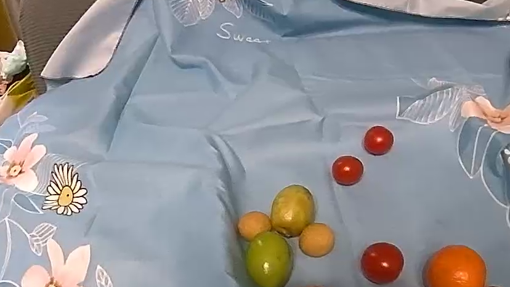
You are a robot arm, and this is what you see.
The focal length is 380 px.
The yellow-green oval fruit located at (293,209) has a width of 3.5 centimetres.
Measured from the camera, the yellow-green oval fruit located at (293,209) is 29.5 centimetres away.
